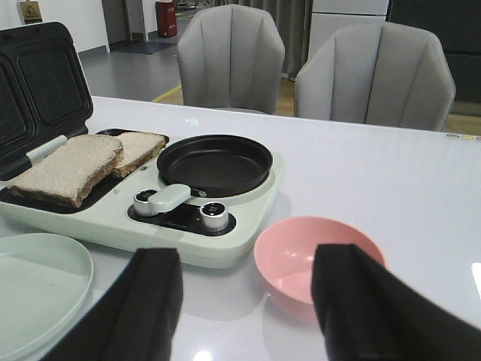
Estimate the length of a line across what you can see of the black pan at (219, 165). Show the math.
Physical span: about 15.9 cm
Edges: (157, 165), (270, 165)
Apparent span = 270 - 157 = 113 px
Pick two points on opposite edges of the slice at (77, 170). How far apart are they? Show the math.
Physical span: about 13.3 cm
Edges: (37, 199), (119, 140)
Apparent span = sqrt((119 - 37)^2 + (199 - 140)^2) = 101 px
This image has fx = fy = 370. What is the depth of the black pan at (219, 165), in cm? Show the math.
Depth = focal length * physical span / apparent span = 370 * 15.9 / 113 = 52.1 cm
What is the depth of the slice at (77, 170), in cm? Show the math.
Depth = focal length * physical span / apparent span = 370 * 13.3 / 101 = 48.7 cm
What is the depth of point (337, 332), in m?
0.08
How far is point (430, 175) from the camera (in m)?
0.65
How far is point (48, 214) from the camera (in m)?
0.45
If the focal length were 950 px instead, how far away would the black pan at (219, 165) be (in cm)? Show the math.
Depth = focal length * physical span / apparent span = 950 * 15.9 / 113 = 133.7 cm
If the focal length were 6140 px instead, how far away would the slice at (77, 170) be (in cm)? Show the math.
Depth = focal length * physical span / apparent span = 6140 * 13.3 / 101 = 808.5 cm
